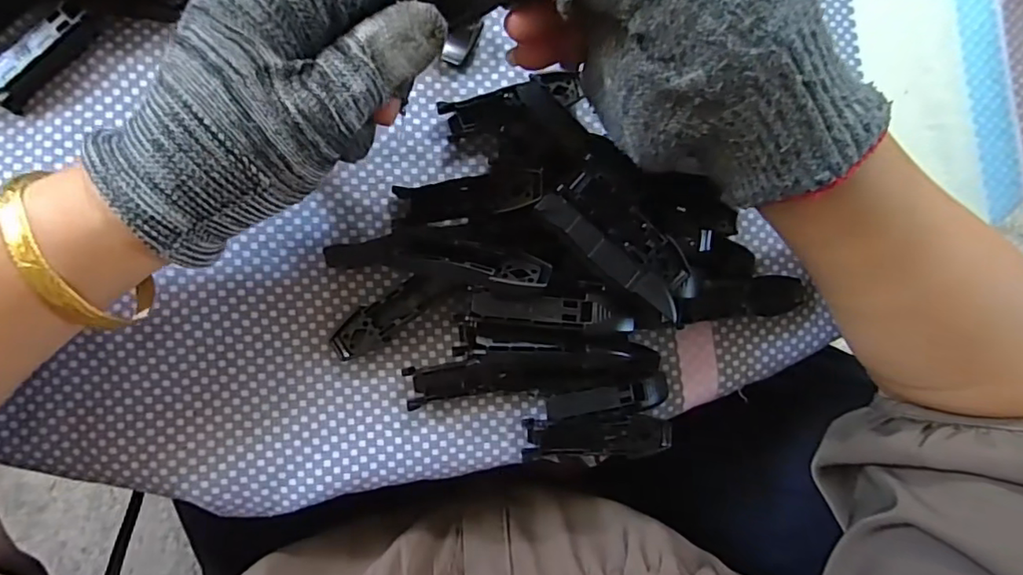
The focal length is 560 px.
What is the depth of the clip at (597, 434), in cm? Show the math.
Endpoints: (527, 438), (672, 434)
Physical size ≈ 6.7 cm
Apparent size = √((672 − 527)² + (438 − 434)²) = 145 px
Depth = focal length × physical size ÷ apparent size = 560 × 6.7 ÷ 145 = 25.9 cm
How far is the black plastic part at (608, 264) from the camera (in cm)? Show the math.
Endpoints: (540, 200), (676, 311)
Physical size ≈ 6.7 cm
Apparent size = √((676 − 540)² + (311 − 200)²) = 176 px
Depth = focal length × physical size ÷ apparent size = 560 × 6.7 ÷ 176 = 21.3 cm
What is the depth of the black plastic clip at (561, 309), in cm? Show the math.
Endpoints: (467, 312), (631, 318)
Physical size ≈ 6.5 cm
Apparent size = √((631 − 467)² + (318 − 312)²) = 164 px
Depth = focal length × physical size ÷ apparent size = 560 × 6.5 ÷ 164 = 22.2 cm
